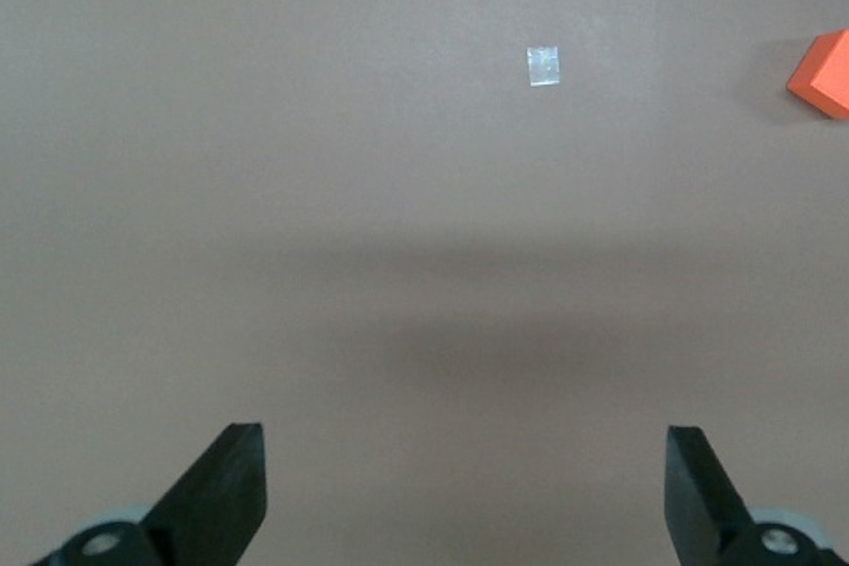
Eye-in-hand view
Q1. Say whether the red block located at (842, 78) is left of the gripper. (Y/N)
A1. N

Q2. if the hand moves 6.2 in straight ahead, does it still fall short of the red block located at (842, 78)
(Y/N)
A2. Y

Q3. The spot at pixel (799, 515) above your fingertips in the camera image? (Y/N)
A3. N

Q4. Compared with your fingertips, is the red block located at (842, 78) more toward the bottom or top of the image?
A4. top

